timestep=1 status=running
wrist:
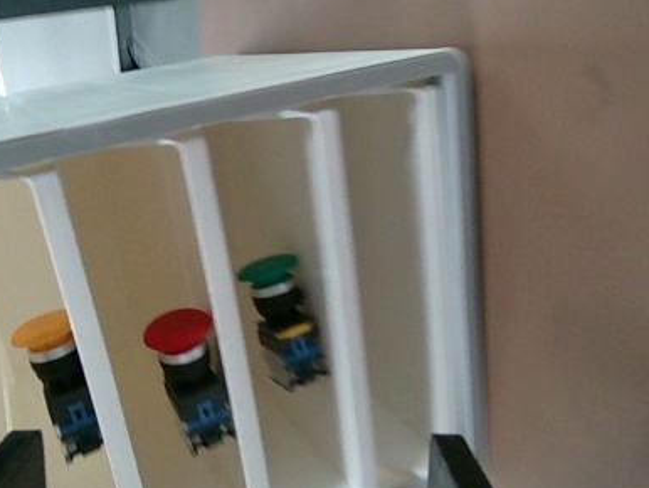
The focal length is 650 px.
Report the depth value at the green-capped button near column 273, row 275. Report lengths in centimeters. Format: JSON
{"answer_cm": 39.2}

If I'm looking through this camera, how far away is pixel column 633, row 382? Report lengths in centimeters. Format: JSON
{"answer_cm": 31.2}

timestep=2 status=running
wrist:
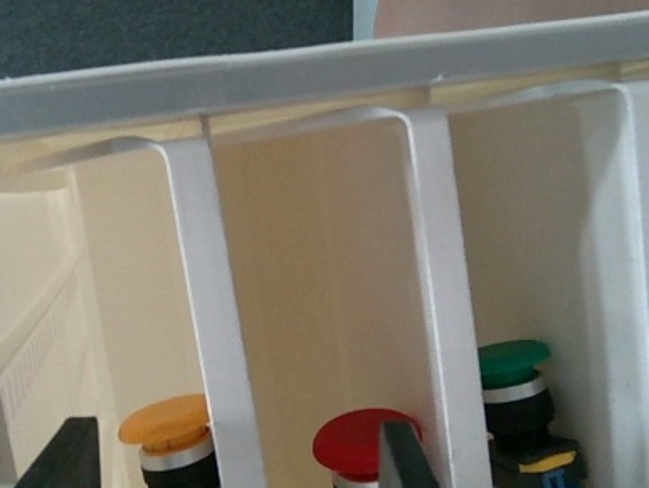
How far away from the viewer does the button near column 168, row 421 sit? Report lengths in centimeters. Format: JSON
{"answer_cm": 22.9}

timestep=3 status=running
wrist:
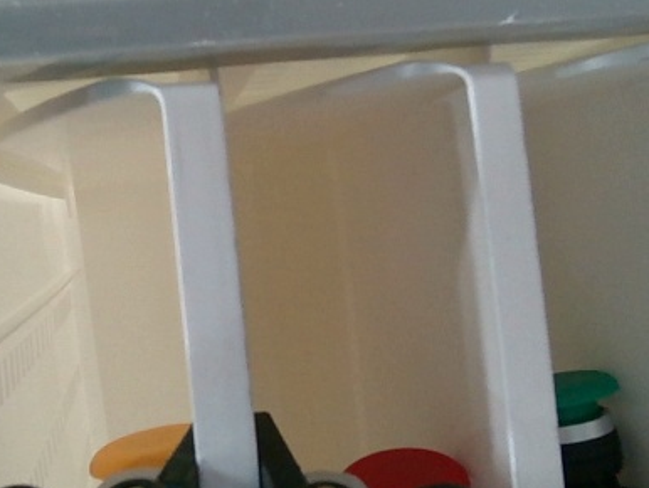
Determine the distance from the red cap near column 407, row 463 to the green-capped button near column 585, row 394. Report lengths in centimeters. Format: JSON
{"answer_cm": 6.5}

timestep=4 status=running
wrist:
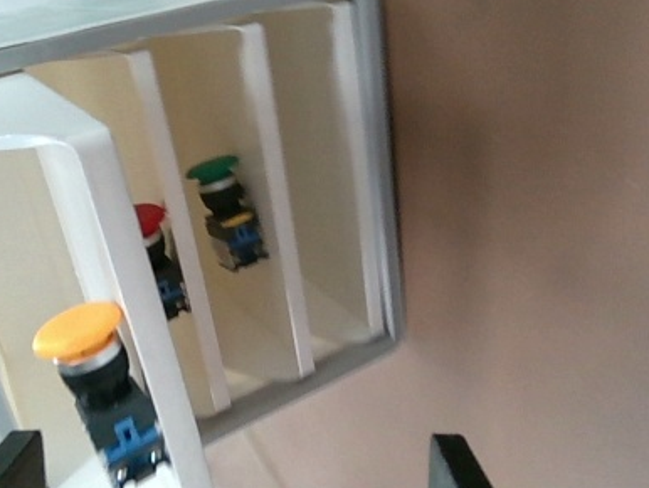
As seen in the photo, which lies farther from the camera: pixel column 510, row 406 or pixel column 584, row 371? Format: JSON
{"answer": "pixel column 510, row 406"}

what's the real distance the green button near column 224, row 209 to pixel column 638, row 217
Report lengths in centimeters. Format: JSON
{"answer_cm": 26.1}

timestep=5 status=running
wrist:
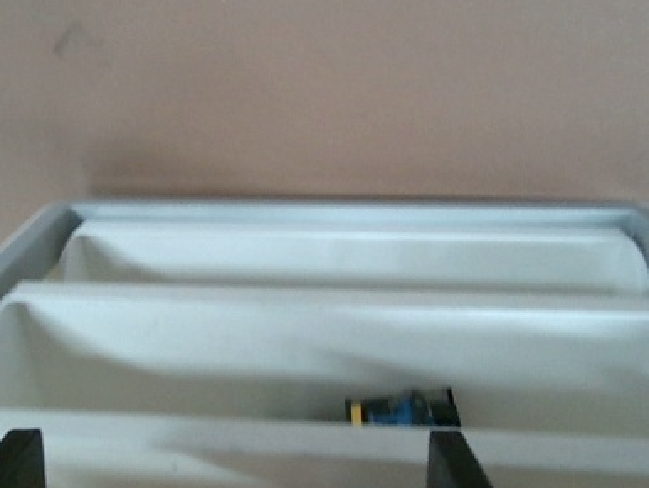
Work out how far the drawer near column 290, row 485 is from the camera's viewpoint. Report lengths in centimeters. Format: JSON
{"answer_cm": 18.0}

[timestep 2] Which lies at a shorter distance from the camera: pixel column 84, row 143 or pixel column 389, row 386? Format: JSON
{"answer": "pixel column 84, row 143"}

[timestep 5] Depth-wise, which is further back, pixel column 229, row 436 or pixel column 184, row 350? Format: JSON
{"answer": "pixel column 184, row 350"}

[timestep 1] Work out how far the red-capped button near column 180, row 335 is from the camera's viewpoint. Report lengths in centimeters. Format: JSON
{"answer_cm": 36.2}

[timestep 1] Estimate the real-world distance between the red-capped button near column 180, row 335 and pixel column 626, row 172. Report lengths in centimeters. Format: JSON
{"answer_cm": 23.7}

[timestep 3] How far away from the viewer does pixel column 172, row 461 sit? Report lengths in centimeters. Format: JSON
{"answer_cm": 13.3}

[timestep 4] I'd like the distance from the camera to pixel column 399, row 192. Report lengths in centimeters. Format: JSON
{"answer_cm": 45.6}

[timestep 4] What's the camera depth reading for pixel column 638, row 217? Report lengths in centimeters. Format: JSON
{"answer_cm": 30.2}

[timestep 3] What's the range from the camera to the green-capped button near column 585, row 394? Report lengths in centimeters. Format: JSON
{"answer_cm": 22.0}

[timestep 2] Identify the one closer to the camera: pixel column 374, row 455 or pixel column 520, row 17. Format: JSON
{"answer": "pixel column 374, row 455"}

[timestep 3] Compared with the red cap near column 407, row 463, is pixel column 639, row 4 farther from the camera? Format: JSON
{"answer": false}

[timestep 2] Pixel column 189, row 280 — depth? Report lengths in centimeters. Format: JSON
{"answer_cm": 16.5}

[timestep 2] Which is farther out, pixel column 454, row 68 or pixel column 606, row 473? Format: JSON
{"answer": "pixel column 606, row 473"}

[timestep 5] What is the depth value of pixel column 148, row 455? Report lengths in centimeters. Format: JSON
{"answer_cm": 17.7}

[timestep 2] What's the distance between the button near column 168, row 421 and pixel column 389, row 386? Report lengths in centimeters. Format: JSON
{"answer_cm": 8.4}

